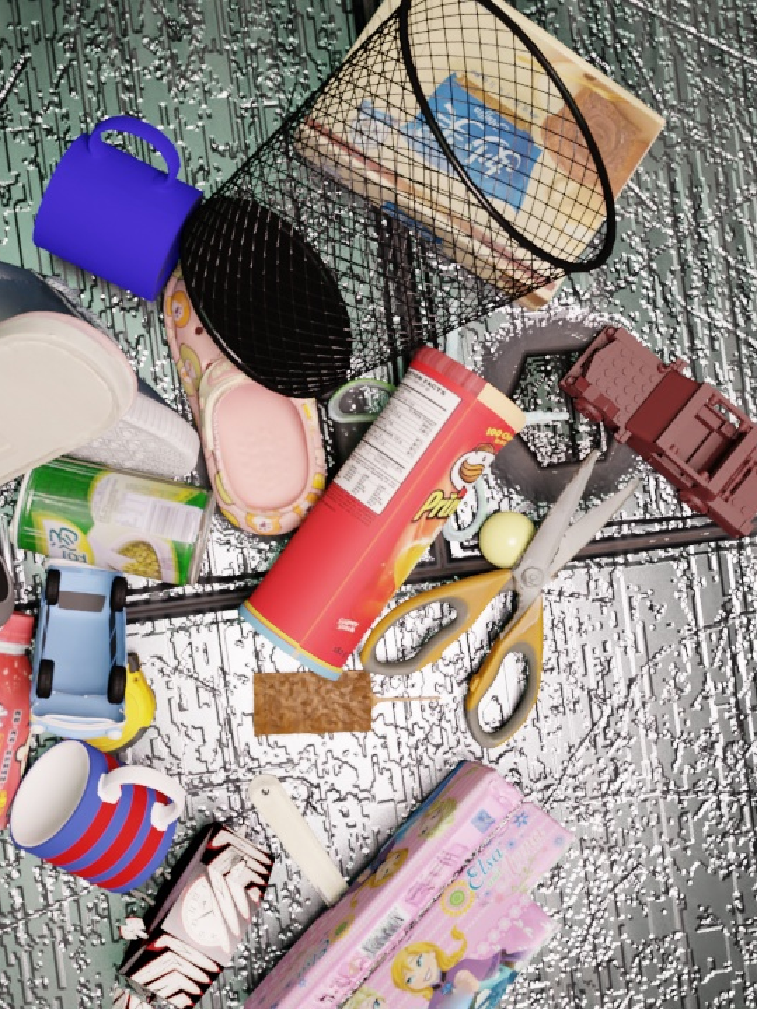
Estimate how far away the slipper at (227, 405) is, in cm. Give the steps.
Edges: (176, 271), (256, 535)
Physical span across the view: about 18.2 cm
Span in pixels = sqrt((256 - 176)^2 + (535 - 271)^2) = 276 px
Focal length: about 1290 px
Distance = focal length * physical span / span in pixels = 1290 * 18.2 / 276 = 85.1 cm
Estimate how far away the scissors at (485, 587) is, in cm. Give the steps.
Edges: (639, 480), (471, 734)
Physical span across the view: about 20.8 cm
Span in pixels = sqrt((639 - 471)^2 + (734 - 480)^2) = 305 px
Distance = focal length * physical span / span in pixels = 1290 * 20.8 / 305 = 88.0 cm
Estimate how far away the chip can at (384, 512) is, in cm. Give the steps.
Edges: (479, 375), (280, 647)
Physical span across the view: about 22.2 cm
Span in pixels = sqrt((479 - 280)^2 + (647 - 375)^2) = 337 px
Distance = focal length * physical span / span in pixels = 1290 * 22.2 / 337 = 85.0 cm
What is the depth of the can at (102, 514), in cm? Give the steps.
Edges: (18, 497), (207, 537)
Physical span across the view: about 12.6 cm
Span in pixels = sqrt((207 - 18)^2 + (537 - 497)^2) = 193 px
Distance = focal length * physical span / span in pixels = 1290 * 12.6 / 193 = 84.2 cm
